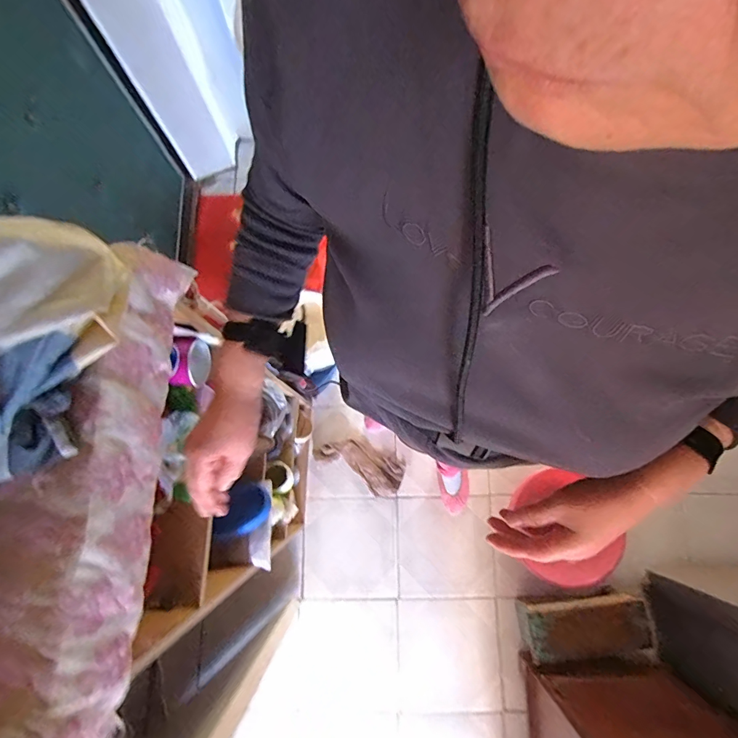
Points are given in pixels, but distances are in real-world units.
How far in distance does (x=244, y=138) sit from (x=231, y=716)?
1.815 meters

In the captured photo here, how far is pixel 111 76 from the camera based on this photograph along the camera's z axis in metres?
1.178

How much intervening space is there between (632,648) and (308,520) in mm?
930

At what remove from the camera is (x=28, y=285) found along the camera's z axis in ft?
0.992

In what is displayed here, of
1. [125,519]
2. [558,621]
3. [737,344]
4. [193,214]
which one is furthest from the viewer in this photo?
[193,214]

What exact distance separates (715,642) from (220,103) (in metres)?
2.219

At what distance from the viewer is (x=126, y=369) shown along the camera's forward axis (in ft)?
1.265

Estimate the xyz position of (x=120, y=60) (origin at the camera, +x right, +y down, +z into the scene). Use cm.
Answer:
(-72.4, -89.8, 120.7)

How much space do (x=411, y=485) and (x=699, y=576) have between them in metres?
1.014

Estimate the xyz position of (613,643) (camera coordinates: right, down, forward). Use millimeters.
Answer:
(639, 718, 1084)

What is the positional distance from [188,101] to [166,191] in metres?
0.316

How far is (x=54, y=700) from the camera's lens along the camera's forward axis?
0.314 metres

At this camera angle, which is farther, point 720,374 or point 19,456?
point 19,456

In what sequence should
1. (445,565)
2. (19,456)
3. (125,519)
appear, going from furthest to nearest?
(445,565), (125,519), (19,456)

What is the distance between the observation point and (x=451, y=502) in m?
1.311

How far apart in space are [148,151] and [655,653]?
2075 millimetres

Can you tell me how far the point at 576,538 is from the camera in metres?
0.383

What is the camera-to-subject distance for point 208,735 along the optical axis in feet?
2.094

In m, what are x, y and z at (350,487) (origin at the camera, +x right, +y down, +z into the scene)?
(-0.059, 0.384, 1.341)

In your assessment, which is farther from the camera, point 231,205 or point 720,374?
point 231,205

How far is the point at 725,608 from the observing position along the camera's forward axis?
1077 mm

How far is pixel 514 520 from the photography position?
1.413 ft

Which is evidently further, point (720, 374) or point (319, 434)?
point (319, 434)
